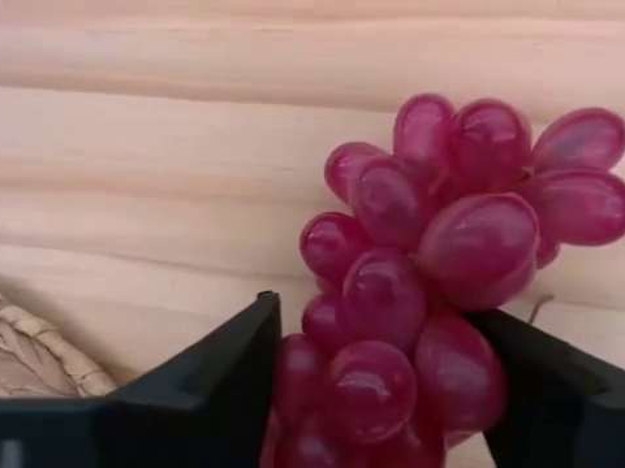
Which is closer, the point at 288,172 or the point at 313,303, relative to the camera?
the point at 313,303

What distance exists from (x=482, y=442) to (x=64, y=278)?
0.473 feet

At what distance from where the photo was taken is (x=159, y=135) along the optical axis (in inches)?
5.41

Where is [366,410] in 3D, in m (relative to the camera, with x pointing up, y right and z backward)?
(-0.028, 0.009, -0.067)

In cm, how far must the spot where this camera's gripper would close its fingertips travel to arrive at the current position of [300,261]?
2.8

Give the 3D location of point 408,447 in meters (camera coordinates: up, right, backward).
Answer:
(-0.036, 0.016, -0.070)

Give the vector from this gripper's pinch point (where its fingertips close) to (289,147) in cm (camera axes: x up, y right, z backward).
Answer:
(4.5, -2.2, -1.9)

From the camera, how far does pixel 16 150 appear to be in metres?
0.151

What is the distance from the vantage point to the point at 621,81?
4.17 inches

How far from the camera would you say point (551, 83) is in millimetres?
110

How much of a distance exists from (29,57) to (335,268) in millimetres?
138

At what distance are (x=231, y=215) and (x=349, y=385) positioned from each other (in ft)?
0.252

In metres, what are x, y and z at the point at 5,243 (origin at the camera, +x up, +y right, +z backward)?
(-0.003, -0.108, -0.152)

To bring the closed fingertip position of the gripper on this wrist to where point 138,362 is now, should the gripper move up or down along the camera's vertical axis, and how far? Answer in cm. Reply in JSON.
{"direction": "down", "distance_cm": 2.3}

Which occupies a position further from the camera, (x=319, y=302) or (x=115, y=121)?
(x=115, y=121)

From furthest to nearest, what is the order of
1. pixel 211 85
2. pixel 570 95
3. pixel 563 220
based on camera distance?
pixel 211 85 > pixel 570 95 > pixel 563 220

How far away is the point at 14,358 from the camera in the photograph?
0.459 ft

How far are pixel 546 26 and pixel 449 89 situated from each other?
30mm

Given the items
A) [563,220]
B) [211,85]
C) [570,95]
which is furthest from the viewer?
[211,85]

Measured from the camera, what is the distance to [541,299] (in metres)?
0.111

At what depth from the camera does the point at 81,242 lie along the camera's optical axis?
5.68 inches

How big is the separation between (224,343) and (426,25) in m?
0.102

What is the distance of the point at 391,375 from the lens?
0.068 meters

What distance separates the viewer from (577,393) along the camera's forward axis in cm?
5.9

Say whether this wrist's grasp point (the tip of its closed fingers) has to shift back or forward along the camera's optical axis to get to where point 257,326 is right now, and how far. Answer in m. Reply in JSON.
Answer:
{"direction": "back", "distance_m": 0.026}

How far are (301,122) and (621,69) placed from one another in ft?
0.286
